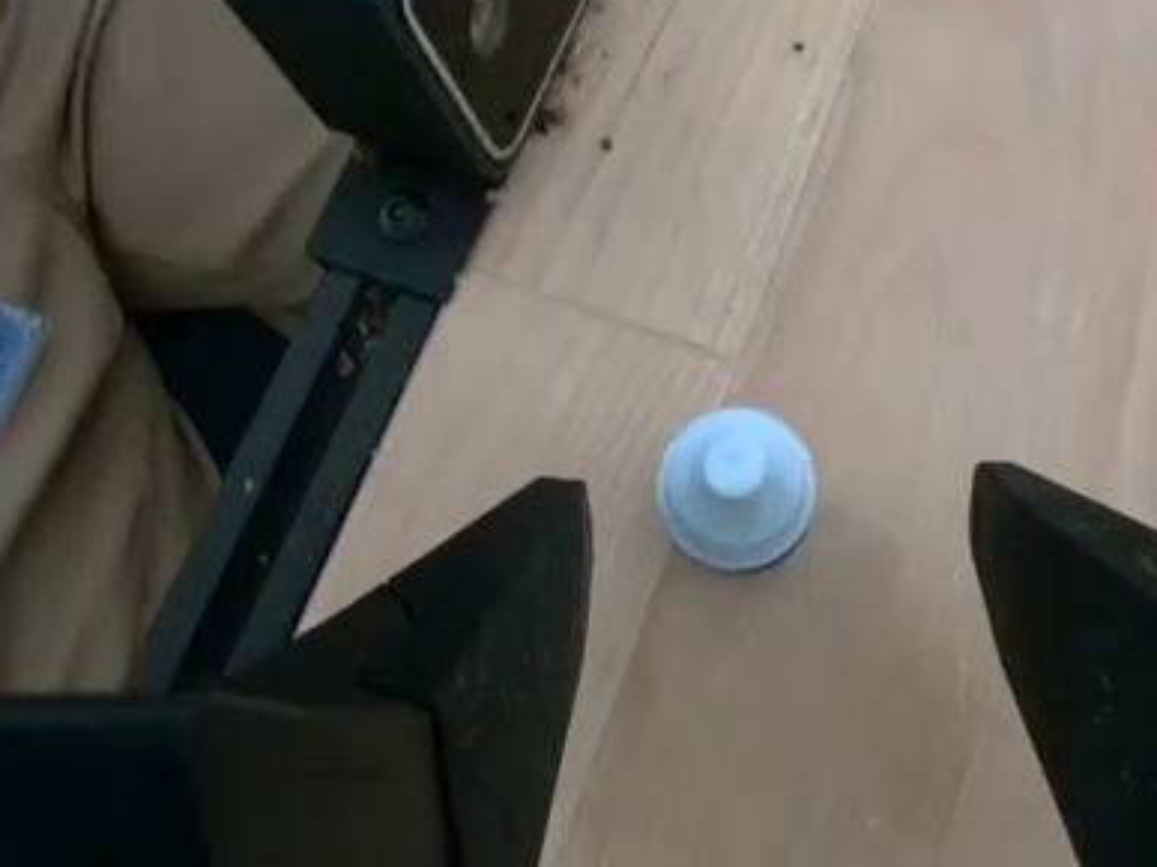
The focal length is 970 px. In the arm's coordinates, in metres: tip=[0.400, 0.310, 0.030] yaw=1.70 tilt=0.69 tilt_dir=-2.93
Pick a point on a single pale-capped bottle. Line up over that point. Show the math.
Single pale-capped bottle: pixel (739, 494)
Where the gripper would land: (785, 499)
Offset right in the image: about -0.004 m
Offset up in the image: about -0.002 m
Image right, in the arm's axes = (cos(yaw), sin(yaw)) = (cos(1.70), sin(1.70)) = (-0.129, 0.992)
Image up, in the arm's axes = (-sin(yaw), cos(yaw)) = (-0.992, -0.129)
Move = offset right * image right + offset up * image up = -0.004 * (-0.129, 0.992) + (-0.002) * (-0.992, -0.129) = (0.003, -0.004) m
Goal = tip + move = (0.400, 0.310) + (0.003, -0.004) = (0.403, 0.306) m
Distance to move = sqrt(0.003^2 + (-0.004)^2) = 0.005 m
Lined up before moving (within 0.02 m)? 0.005 < 0.02, so yes
